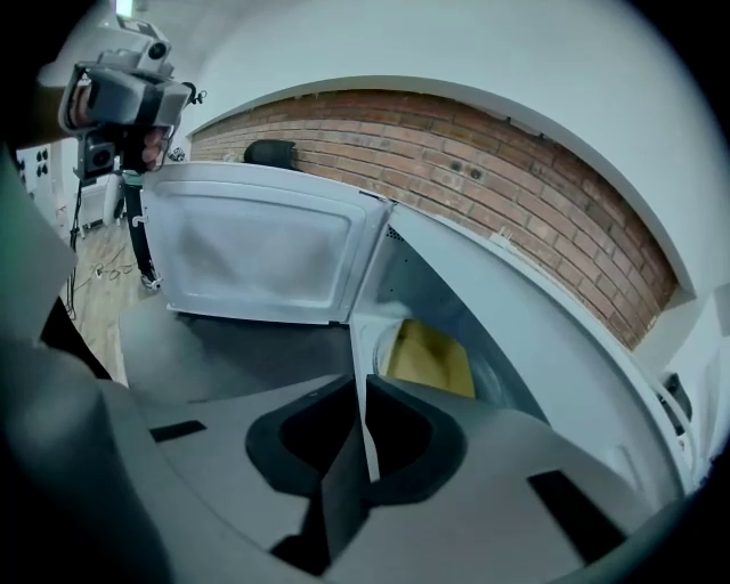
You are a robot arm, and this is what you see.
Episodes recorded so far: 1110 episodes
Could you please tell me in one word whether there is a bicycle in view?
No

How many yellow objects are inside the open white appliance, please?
There is one yellow object inside it.

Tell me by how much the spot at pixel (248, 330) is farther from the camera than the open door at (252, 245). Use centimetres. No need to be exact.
Approx. 5 centimeters

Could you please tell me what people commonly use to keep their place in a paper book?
A bookmark

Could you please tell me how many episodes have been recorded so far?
So far, 1110 episodes have been recorded.

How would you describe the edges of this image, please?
Dark and rounded, with fisheye distortion

